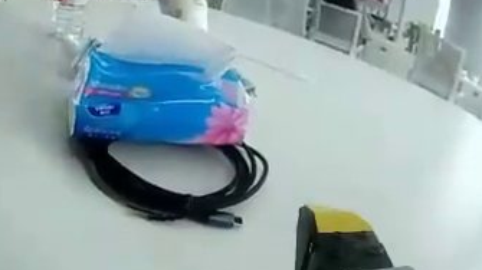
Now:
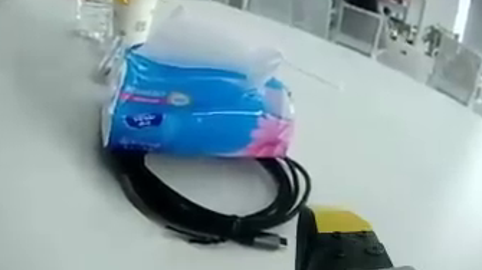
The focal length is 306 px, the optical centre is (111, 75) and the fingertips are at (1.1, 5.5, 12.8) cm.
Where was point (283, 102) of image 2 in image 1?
[238, 93]
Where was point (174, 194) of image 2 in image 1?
[135, 177]
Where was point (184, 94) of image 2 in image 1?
[145, 87]
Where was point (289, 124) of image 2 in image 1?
[244, 112]
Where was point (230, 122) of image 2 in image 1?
[186, 111]
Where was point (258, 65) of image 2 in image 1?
[214, 59]
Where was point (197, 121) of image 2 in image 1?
[154, 110]
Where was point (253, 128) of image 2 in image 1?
[208, 116]
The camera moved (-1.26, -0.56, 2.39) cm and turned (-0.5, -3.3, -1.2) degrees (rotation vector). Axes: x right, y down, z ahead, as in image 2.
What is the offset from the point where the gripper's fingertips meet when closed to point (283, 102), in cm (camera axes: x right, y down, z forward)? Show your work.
In image 1: (238, 93)
Lens distortion: too large to triangulate
Estimated depth ≈ 20.7 cm
Right of the camera ≈ 13.1 cm
Down from the camera ≈ 2.0 cm
Offset = (right, down, depth) − fingertips = (13.1, 2.0, 20.7) − (1.1, 5.5, 12.8) = (12.0, -3.5, 7.9) cm
Is that point where the fingertips would close? no
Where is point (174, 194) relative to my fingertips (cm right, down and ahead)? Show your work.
In image 1: (135, 177)
Lens distortion: too large to triangulate
Estimated depth ≈ 17.0 cm
Right of the camera ≈ 3.8 cm
Down from the camera ≈ 7.1 cm
Offset = (right, down, depth) − fingertips = (3.8, 7.1, 17.0) − (1.1, 5.5, 12.8) = (2.7, 1.6, 4.2) cm
Is that point where the fingertips would close? no
